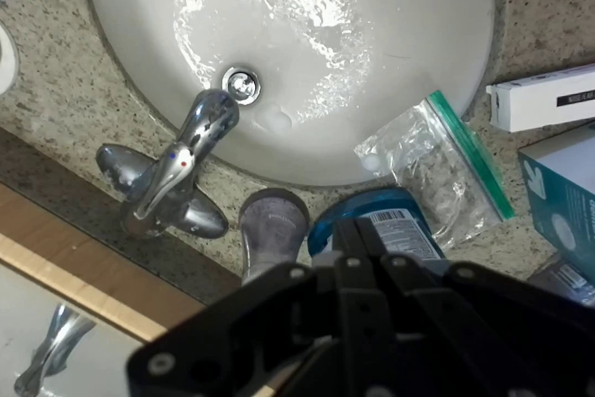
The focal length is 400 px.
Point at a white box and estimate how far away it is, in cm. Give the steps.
Location: (555, 96)
Edge pixels: (554, 71), (565, 123)
Apparent span = √((565 - 554)² + (123 - 71)²) = 53 px
Real span ≈ 4.7 cm
Depth = focal length · real span / apparent span = 400 · 4.7 / 53 = 35.5 cm
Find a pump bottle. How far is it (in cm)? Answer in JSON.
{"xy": [275, 231], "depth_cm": 39.6}
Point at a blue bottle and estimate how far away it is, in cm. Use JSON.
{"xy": [406, 234], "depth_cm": 34.2}
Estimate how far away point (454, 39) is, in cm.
39.2
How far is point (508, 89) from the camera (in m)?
0.367
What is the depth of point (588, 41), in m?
0.383
